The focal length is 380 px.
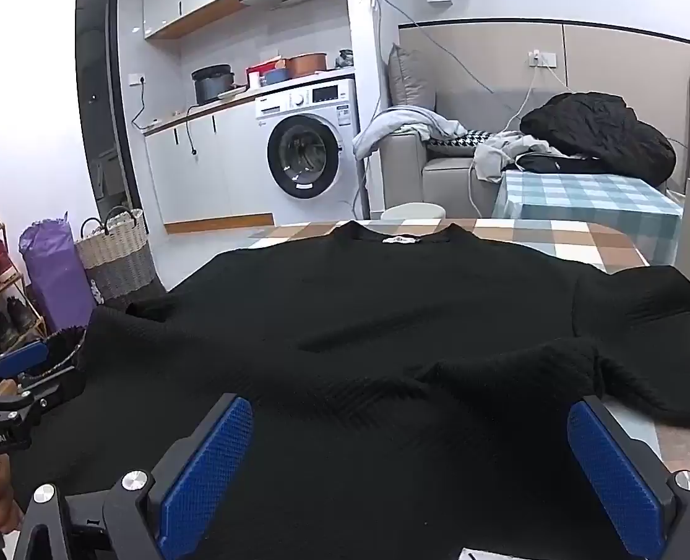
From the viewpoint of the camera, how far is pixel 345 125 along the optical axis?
6.925 ft

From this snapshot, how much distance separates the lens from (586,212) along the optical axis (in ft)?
3.256

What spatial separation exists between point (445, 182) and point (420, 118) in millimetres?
378

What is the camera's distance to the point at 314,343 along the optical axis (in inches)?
13.95

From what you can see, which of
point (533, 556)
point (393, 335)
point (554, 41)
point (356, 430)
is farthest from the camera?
point (554, 41)

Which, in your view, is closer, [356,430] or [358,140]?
[356,430]

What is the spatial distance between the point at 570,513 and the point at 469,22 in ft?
9.452

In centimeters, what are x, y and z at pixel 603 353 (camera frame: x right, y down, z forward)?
(21.4, 6.1, 25.6)

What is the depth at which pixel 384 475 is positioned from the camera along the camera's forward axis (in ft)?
0.687

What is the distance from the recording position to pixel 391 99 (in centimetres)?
213.8

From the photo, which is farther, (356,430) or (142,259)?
(142,259)

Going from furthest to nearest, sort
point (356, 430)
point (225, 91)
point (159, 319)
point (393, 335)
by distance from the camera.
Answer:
point (225, 91) > point (159, 319) > point (393, 335) > point (356, 430)

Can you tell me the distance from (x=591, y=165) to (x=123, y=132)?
3.418 m

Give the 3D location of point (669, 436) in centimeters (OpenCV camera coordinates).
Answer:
(22.8, 11.4, 17.7)

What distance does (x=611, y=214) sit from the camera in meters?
0.939

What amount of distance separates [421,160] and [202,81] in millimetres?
1824

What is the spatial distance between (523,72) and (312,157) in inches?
62.20

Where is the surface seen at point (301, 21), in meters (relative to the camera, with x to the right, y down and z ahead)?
(-0.445, -2.106, 2.546)

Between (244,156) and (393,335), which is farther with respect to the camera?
(244,156)

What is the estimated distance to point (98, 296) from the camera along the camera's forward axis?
60.21 inches

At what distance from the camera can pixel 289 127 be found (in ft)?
7.181

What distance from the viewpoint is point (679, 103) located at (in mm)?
1714

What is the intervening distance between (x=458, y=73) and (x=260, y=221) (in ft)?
5.832
